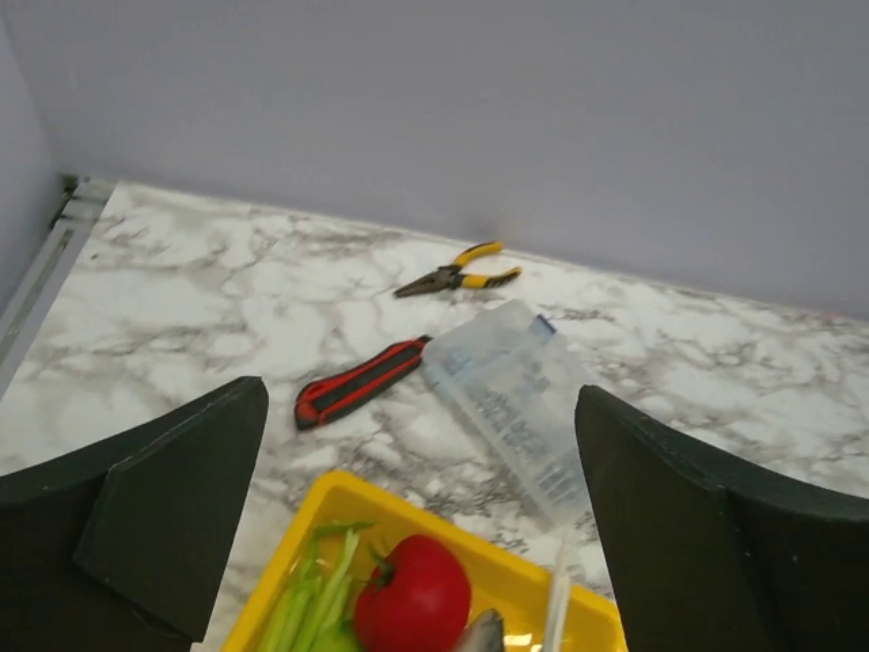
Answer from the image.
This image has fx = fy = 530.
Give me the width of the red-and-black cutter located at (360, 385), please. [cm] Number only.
3.4
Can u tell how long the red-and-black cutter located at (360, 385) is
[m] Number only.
0.134
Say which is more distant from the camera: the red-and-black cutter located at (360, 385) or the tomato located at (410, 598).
red-and-black cutter
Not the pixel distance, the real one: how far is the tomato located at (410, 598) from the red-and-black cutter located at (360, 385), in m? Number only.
0.199
